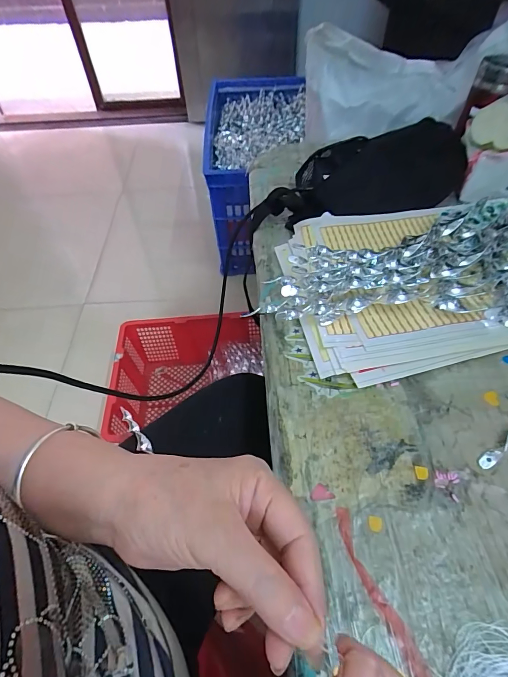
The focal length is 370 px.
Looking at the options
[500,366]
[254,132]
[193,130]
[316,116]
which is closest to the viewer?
[500,366]

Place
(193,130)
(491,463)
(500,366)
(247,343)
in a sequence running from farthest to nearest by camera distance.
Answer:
(193,130)
(247,343)
(500,366)
(491,463)

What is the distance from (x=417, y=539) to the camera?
0.290 meters

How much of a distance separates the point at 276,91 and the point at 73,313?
1279 millimetres

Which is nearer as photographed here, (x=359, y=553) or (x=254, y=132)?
(x=359, y=553)

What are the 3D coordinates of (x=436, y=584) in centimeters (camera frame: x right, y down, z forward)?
(13.4, 18.0, 27.1)

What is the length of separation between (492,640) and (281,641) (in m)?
0.191

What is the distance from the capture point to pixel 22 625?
15.2 cm

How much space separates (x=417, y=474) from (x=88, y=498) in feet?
0.867

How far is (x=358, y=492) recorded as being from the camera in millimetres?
312

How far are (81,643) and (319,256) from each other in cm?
37.4

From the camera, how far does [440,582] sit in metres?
0.272

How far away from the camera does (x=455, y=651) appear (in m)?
0.247

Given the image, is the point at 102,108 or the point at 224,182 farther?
the point at 102,108

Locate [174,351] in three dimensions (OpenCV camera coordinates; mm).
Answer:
(-244, 41, 1130)

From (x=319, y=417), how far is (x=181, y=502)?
0.209 meters

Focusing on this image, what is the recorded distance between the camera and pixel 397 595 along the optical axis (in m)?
0.267

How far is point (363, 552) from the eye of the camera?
0.284 metres

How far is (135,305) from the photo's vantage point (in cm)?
135.2

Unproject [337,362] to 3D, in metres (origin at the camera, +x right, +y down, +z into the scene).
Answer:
(0.086, 0.024, 0.382)

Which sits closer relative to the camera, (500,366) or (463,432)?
(463,432)

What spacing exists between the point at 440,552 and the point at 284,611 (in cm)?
19.1

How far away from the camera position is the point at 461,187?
0.557 m
